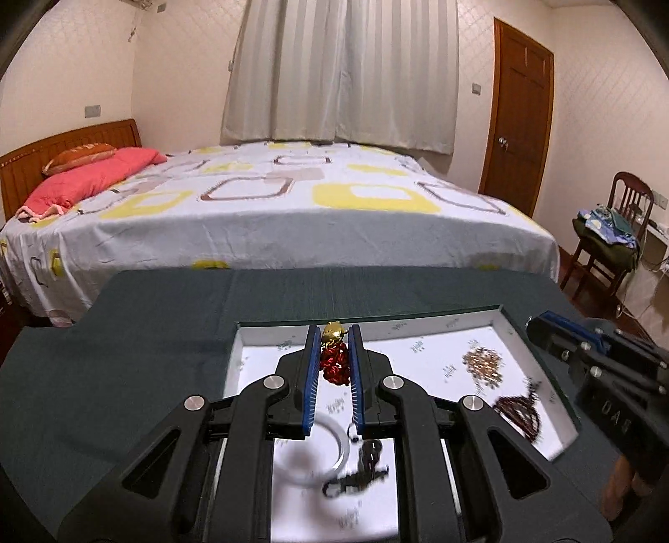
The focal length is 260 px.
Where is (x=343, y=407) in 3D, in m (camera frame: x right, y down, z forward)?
(0.008, 0.126, 0.211)

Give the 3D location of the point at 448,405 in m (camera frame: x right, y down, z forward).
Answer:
(0.035, 0.042, 0.066)

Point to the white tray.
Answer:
[557,403]

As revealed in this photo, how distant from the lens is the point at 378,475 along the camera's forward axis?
0.153 meters

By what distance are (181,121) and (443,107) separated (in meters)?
1.932

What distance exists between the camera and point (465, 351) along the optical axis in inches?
10.53

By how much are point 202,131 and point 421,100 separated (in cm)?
158.3

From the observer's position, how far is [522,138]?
1.628 m

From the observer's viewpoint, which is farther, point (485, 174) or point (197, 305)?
point (485, 174)

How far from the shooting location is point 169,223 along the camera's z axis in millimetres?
426

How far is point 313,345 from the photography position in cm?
10.3

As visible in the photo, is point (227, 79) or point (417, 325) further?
point (227, 79)

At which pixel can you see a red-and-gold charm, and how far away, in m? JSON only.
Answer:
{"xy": [334, 359], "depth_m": 0.118}

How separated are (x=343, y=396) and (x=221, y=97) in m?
1.970

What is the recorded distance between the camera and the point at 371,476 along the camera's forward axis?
149mm

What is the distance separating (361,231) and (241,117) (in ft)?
5.070

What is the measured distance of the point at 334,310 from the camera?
352mm

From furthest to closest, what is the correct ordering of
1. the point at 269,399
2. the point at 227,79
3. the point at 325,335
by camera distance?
the point at 227,79 > the point at 325,335 > the point at 269,399

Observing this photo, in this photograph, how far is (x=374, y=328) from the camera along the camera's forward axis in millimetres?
276
